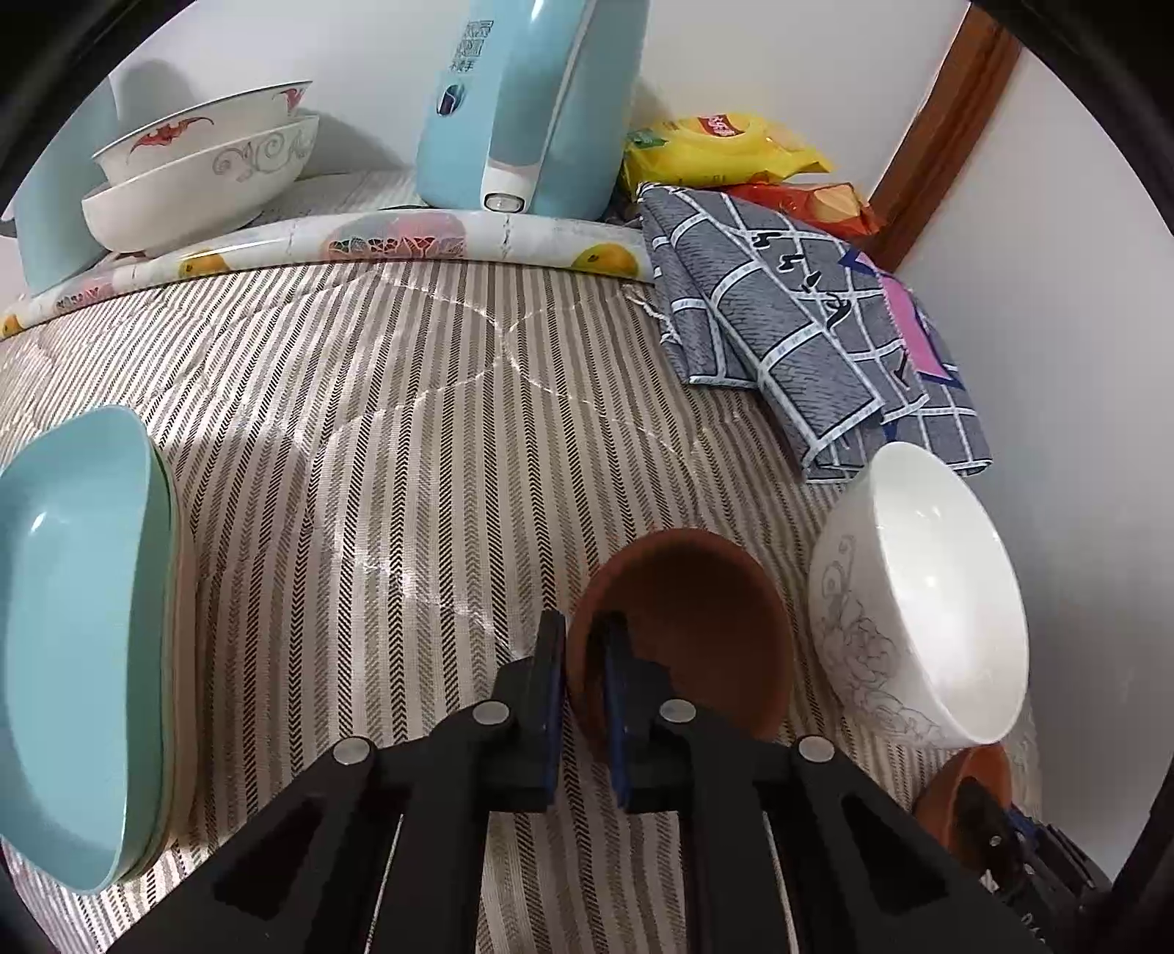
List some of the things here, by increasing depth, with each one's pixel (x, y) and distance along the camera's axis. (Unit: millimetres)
brown bowl: [695, 604], 134 mm
white bowl: [919, 621], 156 mm
gray checkered cloth: [748, 295], 177 mm
red snack package: [836, 209], 229 mm
yellow snack package: [717, 150], 253 mm

